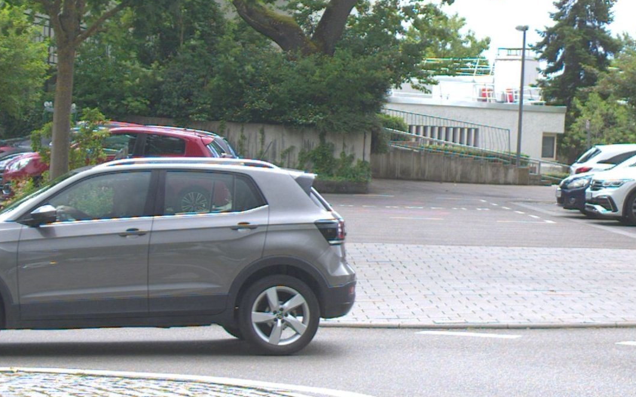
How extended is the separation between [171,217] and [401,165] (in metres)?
39.8

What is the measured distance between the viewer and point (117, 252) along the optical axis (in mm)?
16195

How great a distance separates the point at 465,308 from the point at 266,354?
15.1 feet

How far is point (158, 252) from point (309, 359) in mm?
1467

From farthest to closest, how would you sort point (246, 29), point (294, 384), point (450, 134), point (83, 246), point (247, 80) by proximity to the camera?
point (450, 134) > point (246, 29) > point (247, 80) > point (83, 246) > point (294, 384)

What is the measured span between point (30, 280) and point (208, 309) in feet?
4.71

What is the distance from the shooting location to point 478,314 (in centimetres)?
2019

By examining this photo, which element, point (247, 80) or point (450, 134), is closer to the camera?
point (247, 80)

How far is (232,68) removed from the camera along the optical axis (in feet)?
174

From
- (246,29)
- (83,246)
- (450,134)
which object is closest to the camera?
(83,246)

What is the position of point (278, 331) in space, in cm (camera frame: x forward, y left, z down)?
(1701, 33, 109)

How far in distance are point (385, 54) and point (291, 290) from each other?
121 feet

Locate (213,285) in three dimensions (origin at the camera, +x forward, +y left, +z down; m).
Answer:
(16.30, 0.83, 0.69)

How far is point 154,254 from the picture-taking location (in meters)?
16.2

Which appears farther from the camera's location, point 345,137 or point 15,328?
point 345,137

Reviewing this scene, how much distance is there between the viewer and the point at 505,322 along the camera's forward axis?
771 inches

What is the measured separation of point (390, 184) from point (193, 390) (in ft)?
119

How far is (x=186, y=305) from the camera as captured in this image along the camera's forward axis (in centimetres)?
1626

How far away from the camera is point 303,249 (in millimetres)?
16417

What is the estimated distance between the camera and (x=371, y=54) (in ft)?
170

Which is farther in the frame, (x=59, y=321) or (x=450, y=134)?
(x=450, y=134)

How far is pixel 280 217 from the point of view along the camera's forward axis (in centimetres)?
1647

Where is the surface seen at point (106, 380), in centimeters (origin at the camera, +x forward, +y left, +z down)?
(1403, 145, 124)
